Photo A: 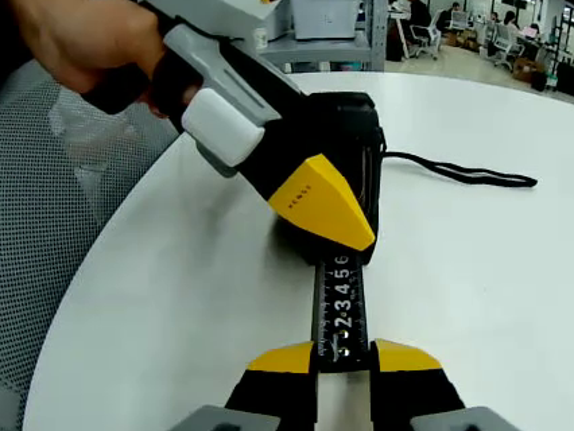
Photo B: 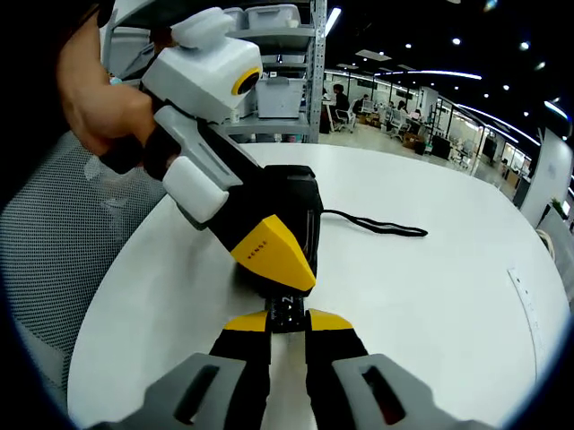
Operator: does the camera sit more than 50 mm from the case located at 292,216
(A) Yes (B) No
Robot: (A)
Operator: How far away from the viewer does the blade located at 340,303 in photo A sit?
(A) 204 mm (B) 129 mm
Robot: (B)
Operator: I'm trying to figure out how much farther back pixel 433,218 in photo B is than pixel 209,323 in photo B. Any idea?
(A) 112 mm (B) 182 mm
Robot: (A)
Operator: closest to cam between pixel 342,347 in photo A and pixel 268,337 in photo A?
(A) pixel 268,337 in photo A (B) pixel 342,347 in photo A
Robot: (B)
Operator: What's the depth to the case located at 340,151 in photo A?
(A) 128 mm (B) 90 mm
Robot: (A)
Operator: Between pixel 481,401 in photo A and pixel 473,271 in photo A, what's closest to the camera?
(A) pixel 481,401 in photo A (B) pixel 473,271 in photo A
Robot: (A)
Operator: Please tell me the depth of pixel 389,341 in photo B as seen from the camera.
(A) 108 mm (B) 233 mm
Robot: (A)
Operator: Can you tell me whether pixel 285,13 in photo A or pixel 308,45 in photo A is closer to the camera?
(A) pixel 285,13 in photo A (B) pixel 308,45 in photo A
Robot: (B)
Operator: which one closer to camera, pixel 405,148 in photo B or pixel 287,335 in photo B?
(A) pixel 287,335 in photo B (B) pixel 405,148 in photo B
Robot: (A)
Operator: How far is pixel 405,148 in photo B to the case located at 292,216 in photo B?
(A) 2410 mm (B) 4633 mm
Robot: (B)
